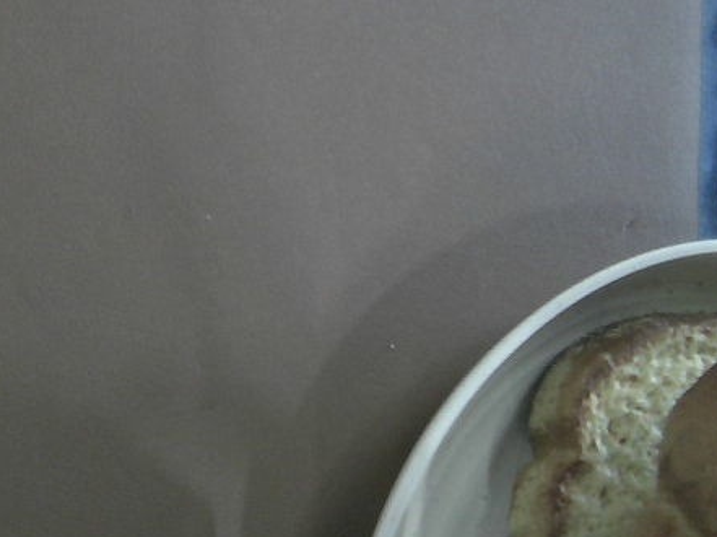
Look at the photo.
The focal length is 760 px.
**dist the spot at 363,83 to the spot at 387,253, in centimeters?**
4.1

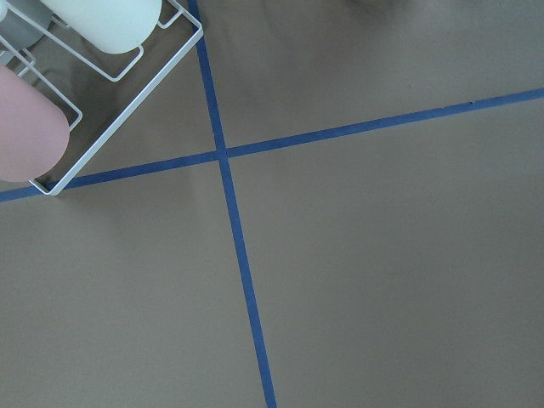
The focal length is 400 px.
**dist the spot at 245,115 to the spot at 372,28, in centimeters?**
16.2

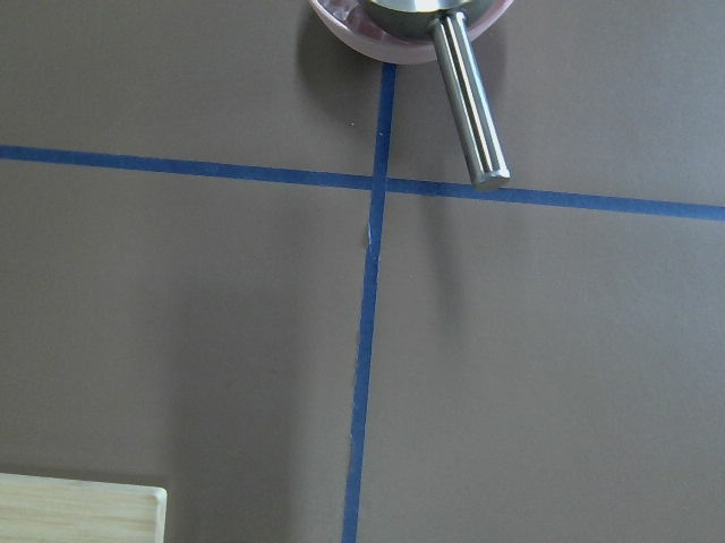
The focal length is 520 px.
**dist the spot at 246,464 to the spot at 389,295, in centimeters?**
15.5

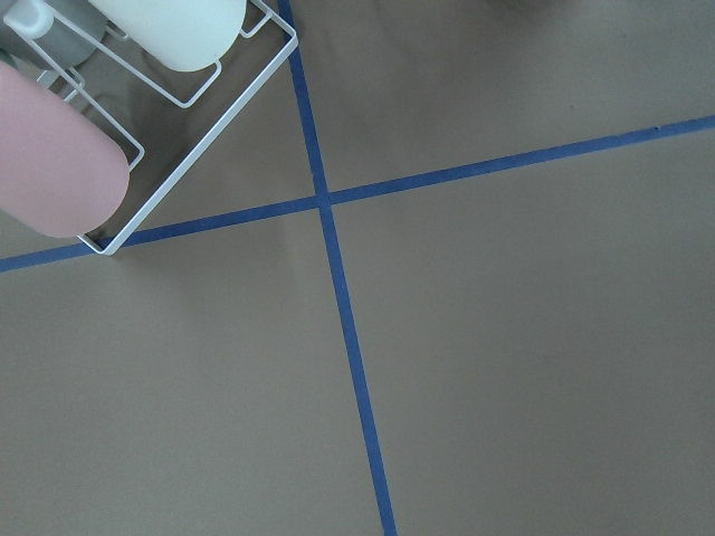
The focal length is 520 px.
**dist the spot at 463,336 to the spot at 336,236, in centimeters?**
12.3

